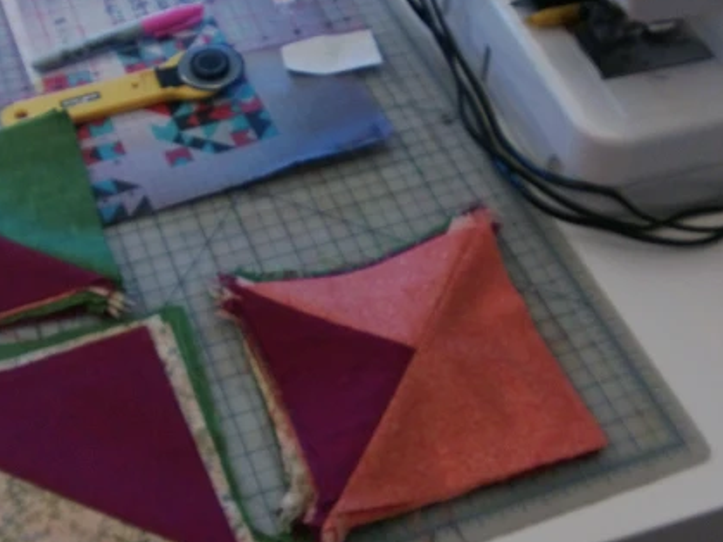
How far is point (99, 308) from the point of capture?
69 cm

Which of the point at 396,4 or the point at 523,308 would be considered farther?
the point at 396,4

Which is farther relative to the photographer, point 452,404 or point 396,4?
point 396,4

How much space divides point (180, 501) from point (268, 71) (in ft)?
1.28

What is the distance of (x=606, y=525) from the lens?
629mm

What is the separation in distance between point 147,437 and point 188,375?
51mm

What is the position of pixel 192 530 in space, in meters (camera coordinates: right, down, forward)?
(-0.09, 0.14, 0.59)

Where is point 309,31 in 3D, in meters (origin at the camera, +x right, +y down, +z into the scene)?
(-0.04, -0.19, 0.91)

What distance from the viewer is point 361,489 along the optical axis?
0.61 meters

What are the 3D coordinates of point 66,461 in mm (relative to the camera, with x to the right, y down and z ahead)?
(-162, 105, 608)

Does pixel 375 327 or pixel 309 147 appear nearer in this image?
pixel 375 327

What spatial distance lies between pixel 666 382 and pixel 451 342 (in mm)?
135

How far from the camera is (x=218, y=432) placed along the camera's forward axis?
25.1 inches

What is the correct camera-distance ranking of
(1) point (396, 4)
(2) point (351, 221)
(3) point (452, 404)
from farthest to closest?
(1) point (396, 4) > (2) point (351, 221) > (3) point (452, 404)

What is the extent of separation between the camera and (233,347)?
0.69 metres

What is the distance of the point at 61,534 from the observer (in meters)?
0.58

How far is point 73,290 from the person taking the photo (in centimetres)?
69

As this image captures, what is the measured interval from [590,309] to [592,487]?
132 mm

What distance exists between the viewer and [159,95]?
830 millimetres

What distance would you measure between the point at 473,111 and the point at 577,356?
228mm

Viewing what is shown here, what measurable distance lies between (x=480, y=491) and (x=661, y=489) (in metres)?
0.10

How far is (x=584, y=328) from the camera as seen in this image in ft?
2.37

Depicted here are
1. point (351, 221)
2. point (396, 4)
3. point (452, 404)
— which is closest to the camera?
point (452, 404)
